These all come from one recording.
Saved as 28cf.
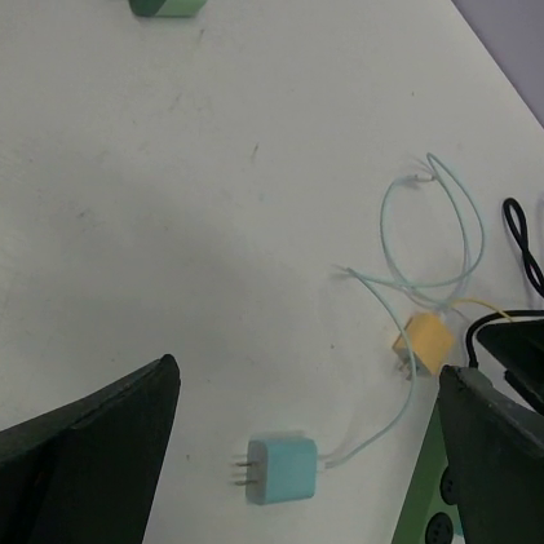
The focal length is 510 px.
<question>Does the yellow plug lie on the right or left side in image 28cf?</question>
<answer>right</answer>
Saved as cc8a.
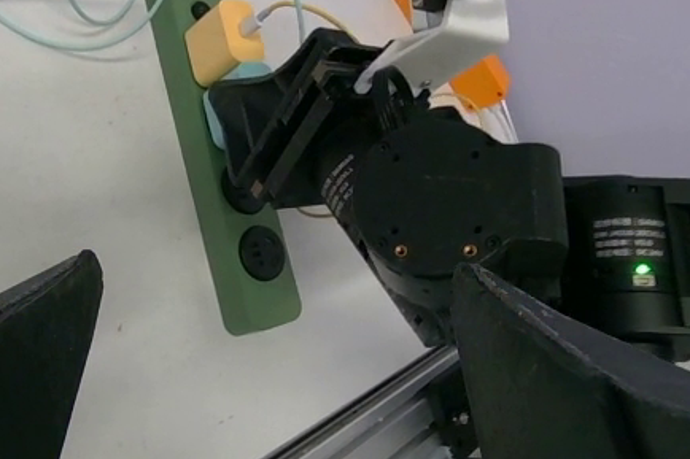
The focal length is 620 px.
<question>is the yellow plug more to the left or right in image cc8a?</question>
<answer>left</answer>
